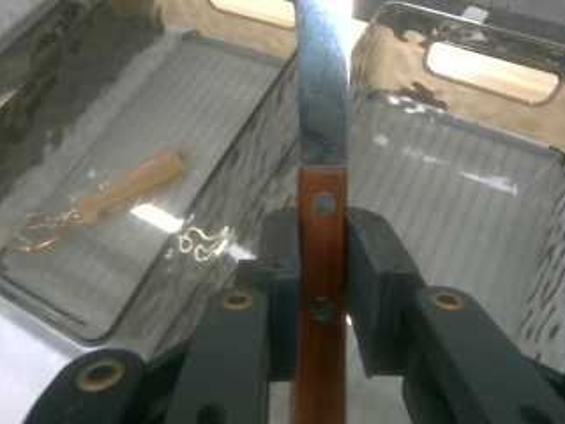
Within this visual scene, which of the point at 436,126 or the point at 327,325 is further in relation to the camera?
the point at 436,126

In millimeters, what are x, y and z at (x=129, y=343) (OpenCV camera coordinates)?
(-72, 62, 180)

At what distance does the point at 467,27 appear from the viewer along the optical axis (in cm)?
23.0

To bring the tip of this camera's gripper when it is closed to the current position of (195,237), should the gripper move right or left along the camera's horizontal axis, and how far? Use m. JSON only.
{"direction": "left", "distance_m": 0.056}

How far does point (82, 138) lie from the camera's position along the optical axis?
0.299 meters

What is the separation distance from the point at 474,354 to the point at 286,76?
204mm

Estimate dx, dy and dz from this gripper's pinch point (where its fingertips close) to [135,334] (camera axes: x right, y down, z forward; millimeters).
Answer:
(-80, 50, 69)

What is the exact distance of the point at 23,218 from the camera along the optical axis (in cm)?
27.6

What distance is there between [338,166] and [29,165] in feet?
0.855

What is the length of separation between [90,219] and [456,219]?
0.251m

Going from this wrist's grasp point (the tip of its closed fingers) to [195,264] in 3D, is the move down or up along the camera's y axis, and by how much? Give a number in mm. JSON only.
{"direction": "down", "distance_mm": 20}

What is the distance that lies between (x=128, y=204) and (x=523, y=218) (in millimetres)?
272

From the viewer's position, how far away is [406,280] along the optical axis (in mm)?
71

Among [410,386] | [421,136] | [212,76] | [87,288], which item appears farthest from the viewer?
[212,76]

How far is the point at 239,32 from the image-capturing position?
1.102ft

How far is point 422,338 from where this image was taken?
0.212ft

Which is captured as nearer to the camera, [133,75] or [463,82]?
[463,82]

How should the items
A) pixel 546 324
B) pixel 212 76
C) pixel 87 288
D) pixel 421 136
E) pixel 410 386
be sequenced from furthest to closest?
1. pixel 212 76
2. pixel 421 136
3. pixel 87 288
4. pixel 546 324
5. pixel 410 386

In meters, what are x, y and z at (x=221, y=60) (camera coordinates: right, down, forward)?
(-0.054, -0.133, 0.338)

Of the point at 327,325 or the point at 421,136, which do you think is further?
the point at 421,136

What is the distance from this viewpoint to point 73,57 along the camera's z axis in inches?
11.03

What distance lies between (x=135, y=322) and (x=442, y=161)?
0.226m

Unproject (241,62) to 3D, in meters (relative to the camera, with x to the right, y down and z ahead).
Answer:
(-0.036, -0.130, 0.335)

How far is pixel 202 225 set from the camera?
20.2 cm

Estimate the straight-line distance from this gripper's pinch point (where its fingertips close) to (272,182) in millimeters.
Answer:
89

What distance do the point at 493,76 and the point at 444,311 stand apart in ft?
0.783

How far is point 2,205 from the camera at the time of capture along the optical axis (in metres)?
0.258
